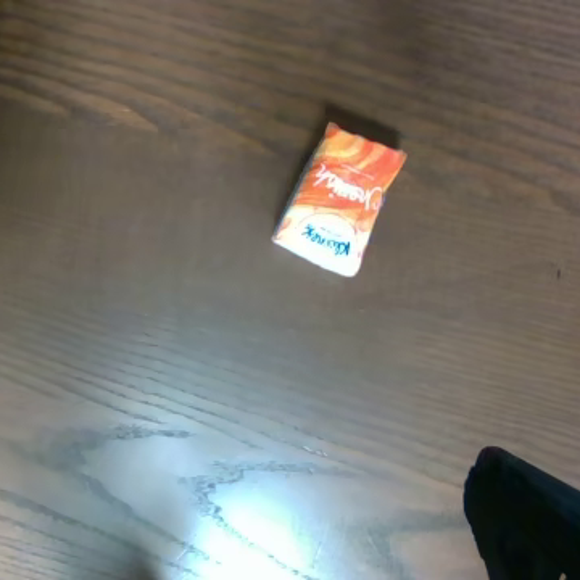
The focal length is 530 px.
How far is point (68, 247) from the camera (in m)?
0.336
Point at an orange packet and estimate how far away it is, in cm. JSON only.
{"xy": [355, 166], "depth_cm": 28.4}
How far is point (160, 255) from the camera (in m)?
0.331
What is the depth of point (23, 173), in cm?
33.8
